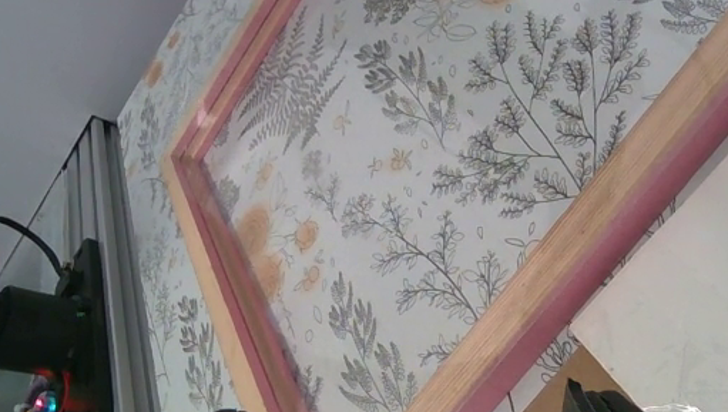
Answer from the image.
camera range to pixel column 76, row 318 = 48.3 cm
d(pixel column 600, row 399, pixel column 76, row 318) = 47.9 cm
pixel column 603, row 271 camera depth = 19.1 cm
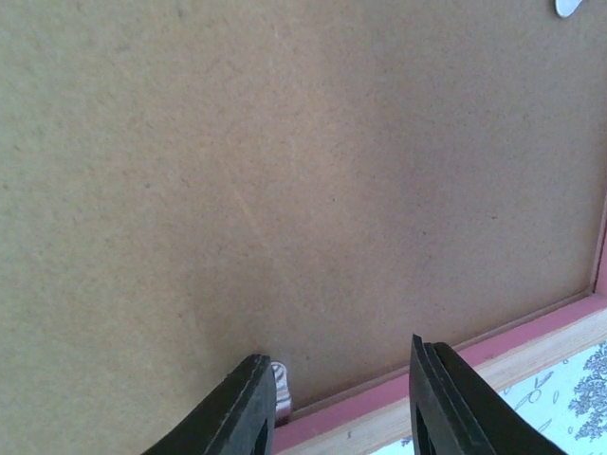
camera range to pixel column 269, row 170 = 8.8 cm
d(pixel column 145, row 294, pixel column 427, row 348) = 6.3 cm
pixel column 427, row 348 camera depth = 8.8 cm
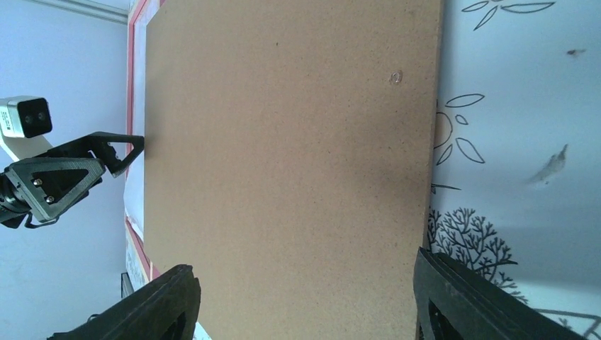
camera range to pixel column 440, row 93 = 9.2 cm
d(pixel column 471, row 221, pixel column 360, row 319) = 5.9 cm
pixel column 362, row 274 camera depth = 11.7 cm
